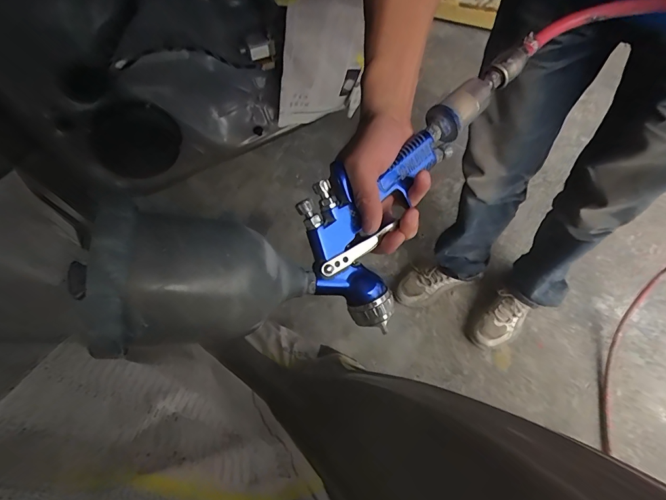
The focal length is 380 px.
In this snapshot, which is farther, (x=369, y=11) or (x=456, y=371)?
(x=456, y=371)

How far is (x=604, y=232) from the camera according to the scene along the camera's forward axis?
2.159ft

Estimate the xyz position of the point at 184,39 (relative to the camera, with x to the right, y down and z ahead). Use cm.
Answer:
(-26.4, -37.5, 67.6)

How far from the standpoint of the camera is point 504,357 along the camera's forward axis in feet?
3.253

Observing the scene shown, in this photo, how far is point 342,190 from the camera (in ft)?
1.050

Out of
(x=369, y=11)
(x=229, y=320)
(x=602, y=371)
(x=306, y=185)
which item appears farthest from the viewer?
(x=306, y=185)

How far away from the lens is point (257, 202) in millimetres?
1269

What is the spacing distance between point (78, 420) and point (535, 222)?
1241 mm

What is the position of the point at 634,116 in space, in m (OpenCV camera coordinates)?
(0.420, -0.185, 0.514)

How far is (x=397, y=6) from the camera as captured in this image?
0.320 meters

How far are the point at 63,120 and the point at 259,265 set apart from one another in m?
0.645

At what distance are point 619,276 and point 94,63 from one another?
136.0 centimetres

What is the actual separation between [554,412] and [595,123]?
915mm

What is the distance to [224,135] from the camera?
841mm

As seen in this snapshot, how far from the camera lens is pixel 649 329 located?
100.4 cm

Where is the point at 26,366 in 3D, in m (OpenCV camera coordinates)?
(-0.279, 0.106, 0.350)

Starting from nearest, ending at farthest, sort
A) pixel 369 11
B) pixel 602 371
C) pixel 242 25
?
pixel 369 11 < pixel 242 25 < pixel 602 371

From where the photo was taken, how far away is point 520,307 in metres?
0.949

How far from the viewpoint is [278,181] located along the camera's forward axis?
4.302ft

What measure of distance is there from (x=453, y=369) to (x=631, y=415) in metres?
0.429

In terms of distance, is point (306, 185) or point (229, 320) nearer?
point (229, 320)

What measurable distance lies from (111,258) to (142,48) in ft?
1.883

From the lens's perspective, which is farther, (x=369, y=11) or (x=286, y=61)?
(x=286, y=61)
